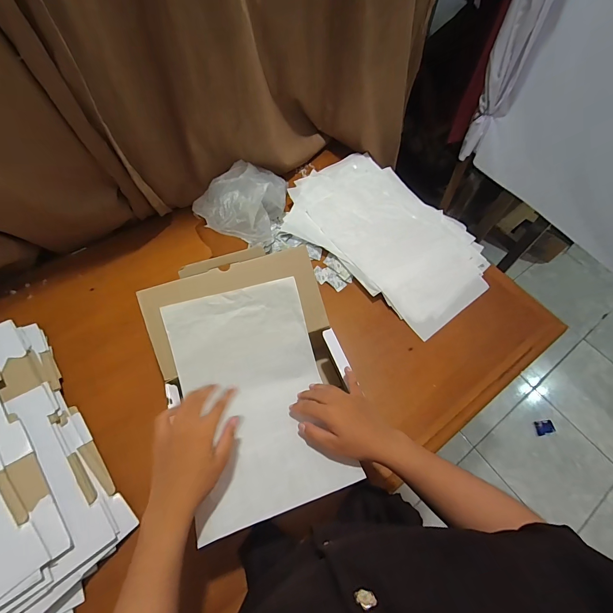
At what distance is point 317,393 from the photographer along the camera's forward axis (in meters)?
0.462

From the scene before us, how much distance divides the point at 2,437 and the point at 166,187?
528 mm

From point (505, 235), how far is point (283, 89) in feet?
3.943

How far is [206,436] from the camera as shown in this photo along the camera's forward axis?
1.235 feet

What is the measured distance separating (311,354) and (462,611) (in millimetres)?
362

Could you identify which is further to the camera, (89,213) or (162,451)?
(89,213)

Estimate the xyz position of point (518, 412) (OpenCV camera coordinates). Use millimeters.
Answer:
(847, 422, 1280)

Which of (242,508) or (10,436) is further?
(10,436)

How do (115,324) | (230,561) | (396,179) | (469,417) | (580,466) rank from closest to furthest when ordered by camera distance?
(230,561) < (469,417) < (115,324) < (396,179) < (580,466)

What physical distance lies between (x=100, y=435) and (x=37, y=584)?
0.192 metres

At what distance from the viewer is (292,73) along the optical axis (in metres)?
0.706

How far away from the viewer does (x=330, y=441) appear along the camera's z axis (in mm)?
411

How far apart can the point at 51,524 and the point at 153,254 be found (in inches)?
20.29

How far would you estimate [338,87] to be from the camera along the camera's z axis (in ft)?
2.382

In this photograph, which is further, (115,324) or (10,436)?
(115,324)

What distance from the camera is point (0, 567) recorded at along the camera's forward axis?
39.3 cm

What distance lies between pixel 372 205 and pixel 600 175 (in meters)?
0.497

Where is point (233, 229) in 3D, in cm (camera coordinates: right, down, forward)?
(-15.0, -15.7, 65.8)

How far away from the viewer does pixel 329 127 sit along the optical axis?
2.775 ft

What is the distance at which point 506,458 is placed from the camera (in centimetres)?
120.3

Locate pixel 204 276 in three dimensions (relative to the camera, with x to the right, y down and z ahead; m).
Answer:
(-0.160, -0.047, 0.503)

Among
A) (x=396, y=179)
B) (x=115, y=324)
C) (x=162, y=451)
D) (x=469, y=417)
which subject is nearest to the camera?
(x=162, y=451)

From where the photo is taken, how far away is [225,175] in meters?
0.692
